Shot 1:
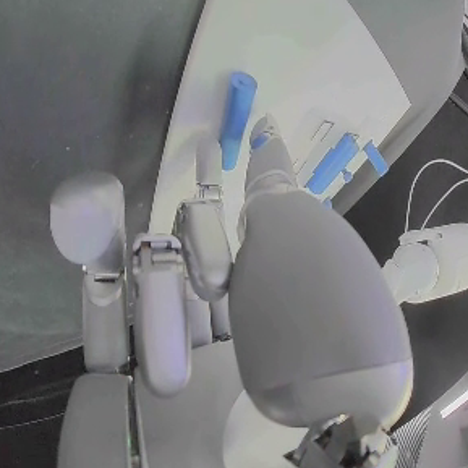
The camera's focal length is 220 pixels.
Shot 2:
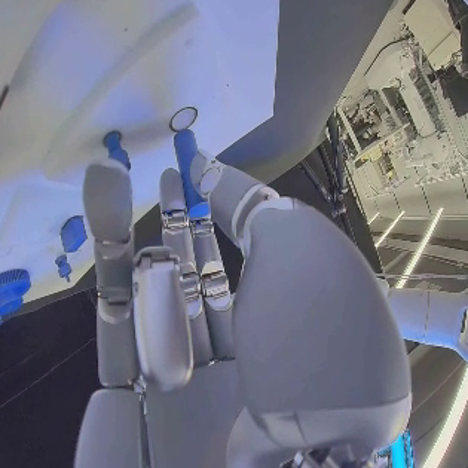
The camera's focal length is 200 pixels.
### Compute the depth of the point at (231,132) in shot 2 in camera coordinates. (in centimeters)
20.5

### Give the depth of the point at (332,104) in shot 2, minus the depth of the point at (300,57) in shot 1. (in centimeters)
19.0

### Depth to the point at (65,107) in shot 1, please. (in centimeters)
7.0

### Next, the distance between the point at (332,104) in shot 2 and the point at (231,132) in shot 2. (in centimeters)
22.0

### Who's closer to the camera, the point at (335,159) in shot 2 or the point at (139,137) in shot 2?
point at (139,137) in shot 2

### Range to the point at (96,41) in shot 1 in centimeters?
5.9

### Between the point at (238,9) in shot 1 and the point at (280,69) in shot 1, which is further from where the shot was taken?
point at (280,69) in shot 1

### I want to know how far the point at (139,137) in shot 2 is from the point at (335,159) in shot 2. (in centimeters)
61.2

